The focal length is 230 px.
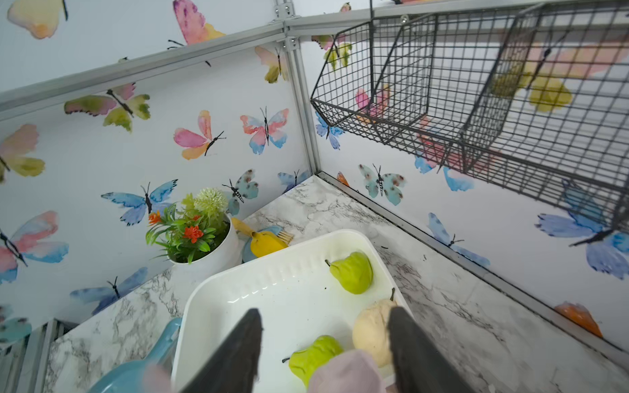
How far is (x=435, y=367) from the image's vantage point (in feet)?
0.208

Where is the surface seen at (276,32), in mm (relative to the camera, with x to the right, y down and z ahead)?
(-90, -362, 532)

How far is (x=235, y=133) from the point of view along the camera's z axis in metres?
0.608

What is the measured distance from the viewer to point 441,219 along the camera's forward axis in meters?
0.484

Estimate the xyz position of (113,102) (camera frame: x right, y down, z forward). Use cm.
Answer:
(-38.8, -17.0, 44.6)

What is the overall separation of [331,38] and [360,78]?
106 mm

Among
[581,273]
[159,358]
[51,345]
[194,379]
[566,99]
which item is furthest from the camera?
[51,345]

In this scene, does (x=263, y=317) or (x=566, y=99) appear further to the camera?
(x=263, y=317)

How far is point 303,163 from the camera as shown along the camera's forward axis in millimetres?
777

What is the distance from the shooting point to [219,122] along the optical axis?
0.571 m

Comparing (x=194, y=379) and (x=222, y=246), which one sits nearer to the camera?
(x=194, y=379)

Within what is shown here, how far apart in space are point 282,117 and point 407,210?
421mm

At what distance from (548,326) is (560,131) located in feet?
0.939

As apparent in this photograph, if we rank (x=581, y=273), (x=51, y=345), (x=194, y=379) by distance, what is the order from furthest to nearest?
1. (x=51, y=345)
2. (x=581, y=273)
3. (x=194, y=379)

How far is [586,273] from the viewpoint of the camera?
318 mm

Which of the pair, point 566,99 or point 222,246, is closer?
point 566,99

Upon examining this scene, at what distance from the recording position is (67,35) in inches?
15.03

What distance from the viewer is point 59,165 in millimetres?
435

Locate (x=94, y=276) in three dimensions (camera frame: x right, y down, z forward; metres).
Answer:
(-0.505, 0.170, 0.538)

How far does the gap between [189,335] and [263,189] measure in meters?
0.416

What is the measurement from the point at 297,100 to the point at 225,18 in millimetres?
239

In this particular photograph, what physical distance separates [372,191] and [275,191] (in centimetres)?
31.9

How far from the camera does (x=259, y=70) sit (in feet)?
1.890
